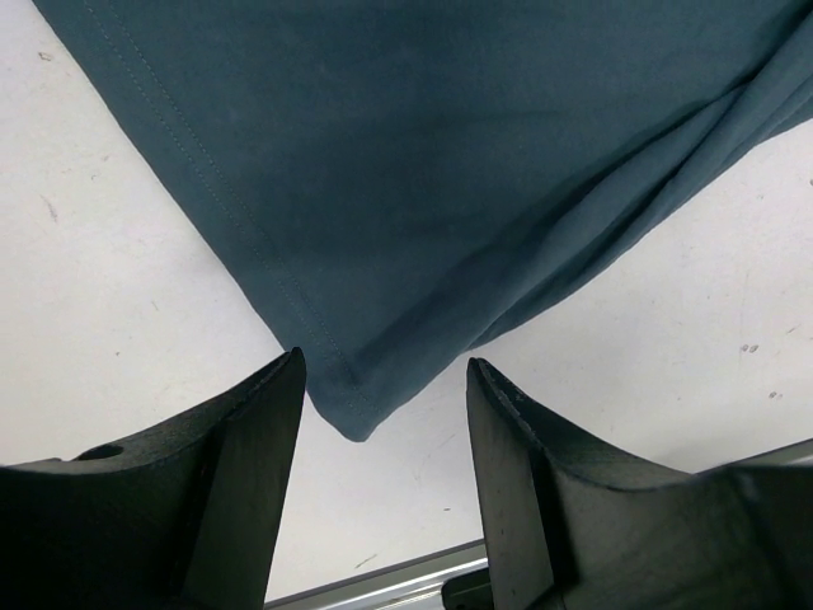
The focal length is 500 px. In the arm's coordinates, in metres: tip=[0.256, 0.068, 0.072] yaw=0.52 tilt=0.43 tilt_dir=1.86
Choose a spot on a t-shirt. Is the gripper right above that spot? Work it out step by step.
T-shirt: pixel (408, 172)
Going straight down, the gripper lands at: (376, 281)
Offset right in the picture ≈ 0.013 m
Offset up in the picture ≈ 0.045 m
Picture right, in the arm's axes = (cos(yaw), sin(yaw)) = (cos(0.52), sin(0.52)) = (0.868, 0.497)
Picture up, in the arm's axes = (-sin(yaw), cos(yaw)) = (-0.497, 0.868)
Move = offset right * picture right + offset up * picture up = 0.013 * (0.868, 0.497) + 0.045 * (-0.497, 0.868) = (-0.011, 0.046) m
Target = tip + move = (0.256, 0.068) + (-0.011, 0.046) = (0.245, 0.114) m
Length of the move = sqrt((-0.011)^2 + 0.046^2) = 0.047 m
Lined up (within 0.02 m)? 0.047 >= 0.02, so no
